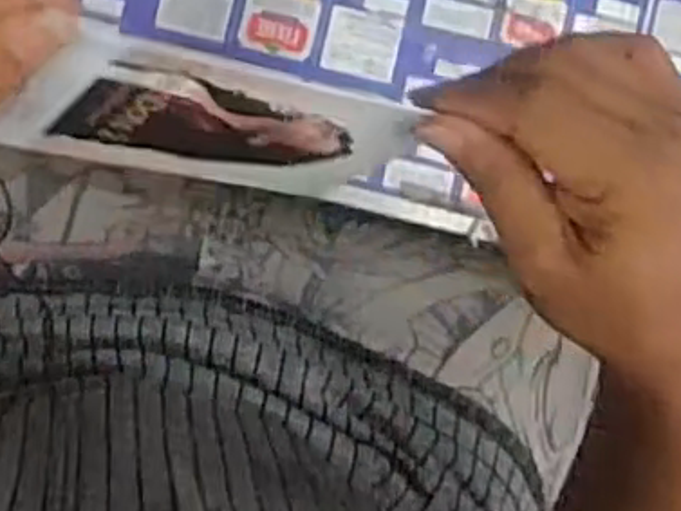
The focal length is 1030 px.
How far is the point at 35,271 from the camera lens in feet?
1.883

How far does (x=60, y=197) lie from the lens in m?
0.605

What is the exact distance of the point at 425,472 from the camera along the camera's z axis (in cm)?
57.2

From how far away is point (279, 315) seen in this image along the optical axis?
582 millimetres

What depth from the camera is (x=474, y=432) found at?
596 millimetres

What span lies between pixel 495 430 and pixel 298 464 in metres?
0.138

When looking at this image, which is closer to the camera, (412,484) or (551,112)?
(551,112)

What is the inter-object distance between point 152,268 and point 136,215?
0.051 metres

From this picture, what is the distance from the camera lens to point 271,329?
573mm

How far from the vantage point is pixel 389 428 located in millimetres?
571

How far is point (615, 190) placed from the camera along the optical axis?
0.332 meters

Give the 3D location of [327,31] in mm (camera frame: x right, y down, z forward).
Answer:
(-7, -131, 602)

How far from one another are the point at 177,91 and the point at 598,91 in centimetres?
13.2

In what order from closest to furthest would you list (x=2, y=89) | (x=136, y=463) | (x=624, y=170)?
(x=2, y=89) < (x=624, y=170) < (x=136, y=463)

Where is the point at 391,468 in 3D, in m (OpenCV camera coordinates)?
(0.024, 0.108, 0.560)

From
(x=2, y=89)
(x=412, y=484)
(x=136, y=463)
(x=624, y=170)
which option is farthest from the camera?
(x=412, y=484)

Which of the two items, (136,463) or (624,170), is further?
(136,463)

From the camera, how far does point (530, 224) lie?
0.348m

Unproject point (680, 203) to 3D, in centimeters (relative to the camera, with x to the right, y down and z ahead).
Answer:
(10.5, -1.8, 34.1)

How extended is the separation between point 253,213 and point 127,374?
149mm

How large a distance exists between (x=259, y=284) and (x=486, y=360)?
13.7 centimetres

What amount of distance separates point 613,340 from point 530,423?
26.9 cm

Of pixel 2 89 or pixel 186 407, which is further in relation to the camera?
pixel 186 407
